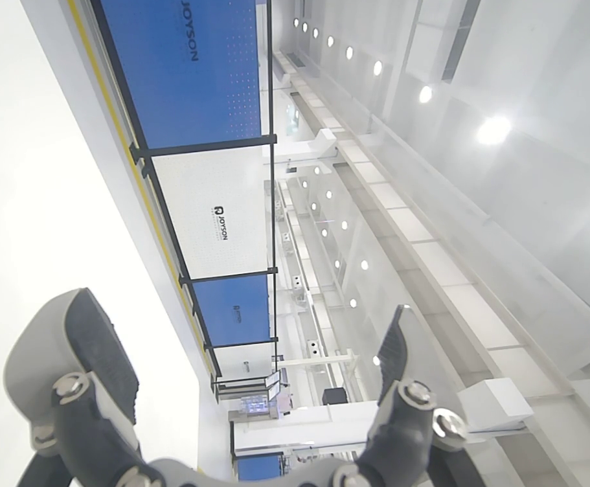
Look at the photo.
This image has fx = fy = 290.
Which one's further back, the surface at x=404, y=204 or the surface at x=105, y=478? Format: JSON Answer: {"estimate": "surface at x=404, y=204"}
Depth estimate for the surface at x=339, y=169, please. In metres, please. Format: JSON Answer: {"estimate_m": 5.86}
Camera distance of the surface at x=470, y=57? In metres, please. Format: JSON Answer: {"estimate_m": 3.70}
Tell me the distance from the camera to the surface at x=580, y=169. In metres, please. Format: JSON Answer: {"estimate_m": 2.83}
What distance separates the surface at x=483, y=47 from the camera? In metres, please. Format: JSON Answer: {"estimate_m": 3.56}
